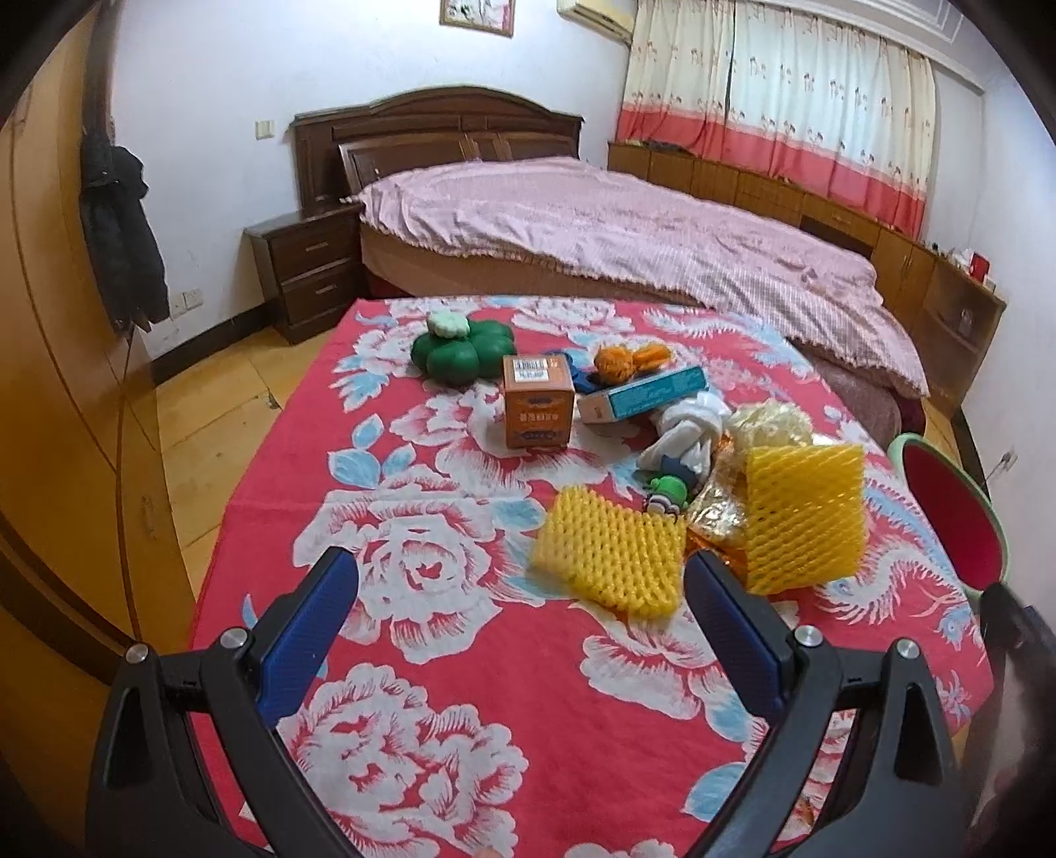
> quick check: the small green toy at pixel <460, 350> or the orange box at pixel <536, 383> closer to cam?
orange box
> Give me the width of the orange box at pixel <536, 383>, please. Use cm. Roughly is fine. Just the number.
4
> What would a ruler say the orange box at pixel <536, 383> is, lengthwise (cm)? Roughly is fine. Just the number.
6
